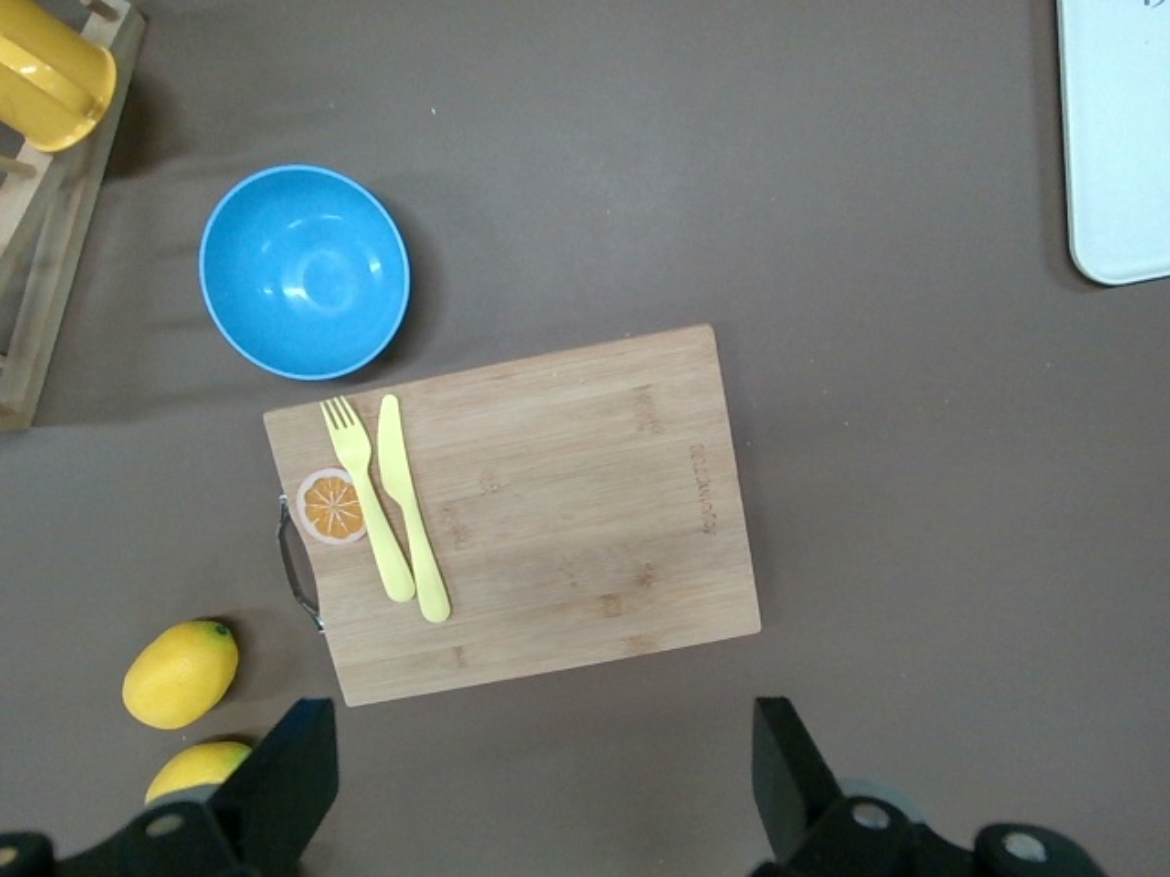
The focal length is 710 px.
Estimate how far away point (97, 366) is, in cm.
51.2
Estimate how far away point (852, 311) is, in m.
0.510
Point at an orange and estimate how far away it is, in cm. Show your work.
Pixel: (326, 497)
Opposite edges: (318, 470), (338, 542)
Size in the image = √((338 - 318)² + (542 - 470)²) = 75 px
Real size ≈ 5.6 cm
Distance from the camera = focal length × real size / size in the image = 710 × 5.6 / 75 = 53.0 cm
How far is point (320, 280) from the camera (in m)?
0.492
